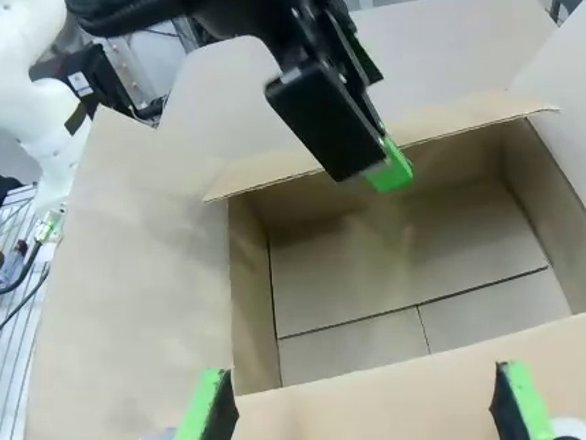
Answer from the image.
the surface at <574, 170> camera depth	31 centimeters
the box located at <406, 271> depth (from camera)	42 centimeters
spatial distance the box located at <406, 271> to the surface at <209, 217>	18 centimeters
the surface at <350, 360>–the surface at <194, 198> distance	18 centimeters
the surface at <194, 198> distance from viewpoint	38 centimeters
